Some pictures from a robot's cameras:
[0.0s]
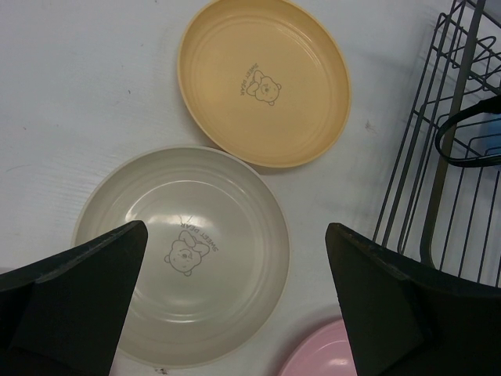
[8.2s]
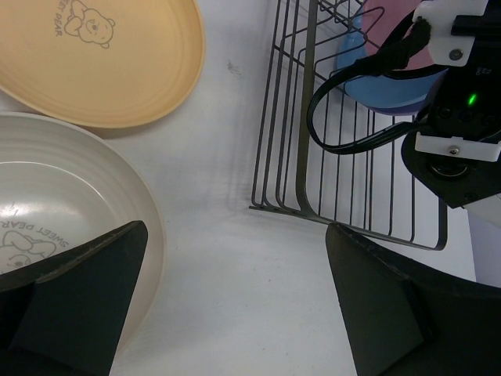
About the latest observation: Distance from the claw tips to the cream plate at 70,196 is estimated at 16 centimeters.
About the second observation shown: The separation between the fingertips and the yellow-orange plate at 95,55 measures 22 centimeters.
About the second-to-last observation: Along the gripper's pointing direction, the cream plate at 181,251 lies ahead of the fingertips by 6 centimeters.
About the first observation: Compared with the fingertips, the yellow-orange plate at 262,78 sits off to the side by 2 centimeters right.
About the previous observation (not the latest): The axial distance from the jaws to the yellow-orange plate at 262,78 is 24 centimeters.
